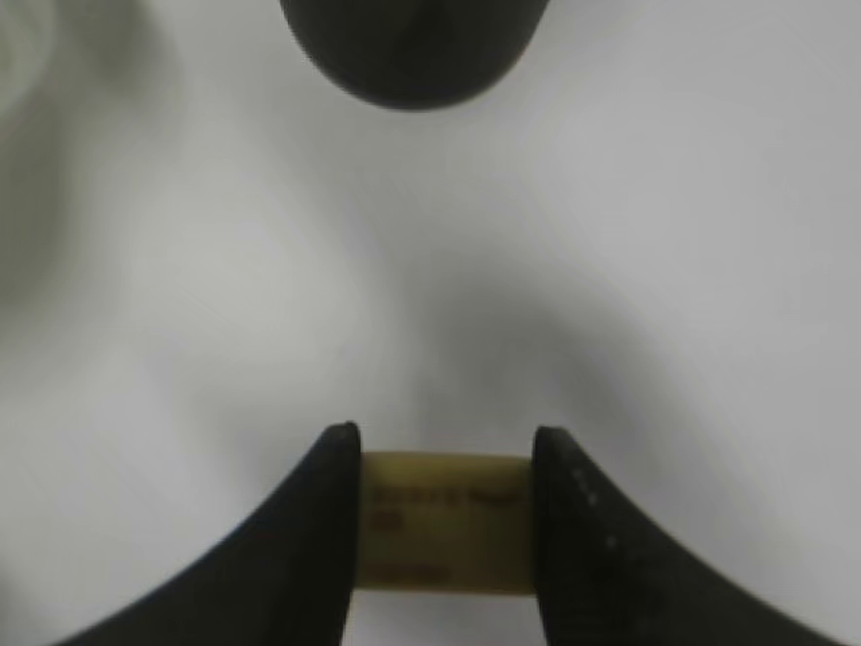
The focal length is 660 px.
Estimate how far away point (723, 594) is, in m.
0.070
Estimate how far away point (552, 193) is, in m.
0.184
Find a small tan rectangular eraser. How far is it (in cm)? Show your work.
Position in the image: (447, 522)
Edge pixels: (359, 520), (530, 526)
Span in pixels = √((530 − 359)² + (526 − 520)²) = 171 px
Real span ≈ 2.8 cm
Distance = focal length × real span / span in pixels = 660 × 2.8 / 171 = 10.8 cm
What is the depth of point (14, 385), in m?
0.176
